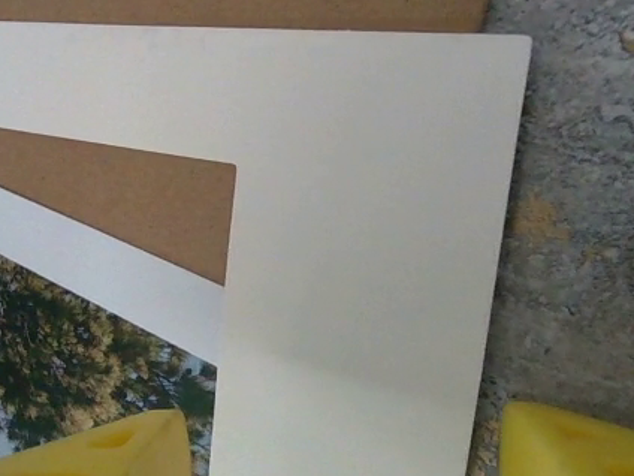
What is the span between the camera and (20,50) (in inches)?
5.39

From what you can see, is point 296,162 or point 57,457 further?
point 296,162

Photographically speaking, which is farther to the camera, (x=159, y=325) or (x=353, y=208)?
(x=159, y=325)

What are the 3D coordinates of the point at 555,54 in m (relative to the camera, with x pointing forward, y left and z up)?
(0.083, -0.035, 0.027)

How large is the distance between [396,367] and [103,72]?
0.283 feet

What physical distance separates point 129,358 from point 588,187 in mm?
100

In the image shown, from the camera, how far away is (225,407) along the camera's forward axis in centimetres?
12.0

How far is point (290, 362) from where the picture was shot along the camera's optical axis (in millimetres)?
111

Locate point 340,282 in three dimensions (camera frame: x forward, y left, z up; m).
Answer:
(0.104, -0.004, -0.008)

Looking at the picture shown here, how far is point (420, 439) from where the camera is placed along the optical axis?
0.100 meters

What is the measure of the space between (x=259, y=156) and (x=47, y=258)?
65mm

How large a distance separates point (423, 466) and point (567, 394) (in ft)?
0.091

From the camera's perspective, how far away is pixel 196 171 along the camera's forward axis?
4.57 inches

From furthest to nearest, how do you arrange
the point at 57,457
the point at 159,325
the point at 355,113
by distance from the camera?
the point at 159,325 → the point at 355,113 → the point at 57,457

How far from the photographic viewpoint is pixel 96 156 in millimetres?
129

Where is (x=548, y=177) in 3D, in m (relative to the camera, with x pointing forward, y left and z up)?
(0.086, -0.035, 0.009)

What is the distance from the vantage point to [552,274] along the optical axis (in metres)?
0.088

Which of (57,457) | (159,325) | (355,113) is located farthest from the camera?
(159,325)

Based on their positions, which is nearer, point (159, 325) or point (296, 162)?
point (296, 162)

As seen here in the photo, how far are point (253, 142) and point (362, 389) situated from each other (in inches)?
1.93

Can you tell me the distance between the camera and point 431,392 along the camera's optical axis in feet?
0.323

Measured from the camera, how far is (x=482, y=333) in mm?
93

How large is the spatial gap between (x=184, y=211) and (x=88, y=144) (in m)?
0.030
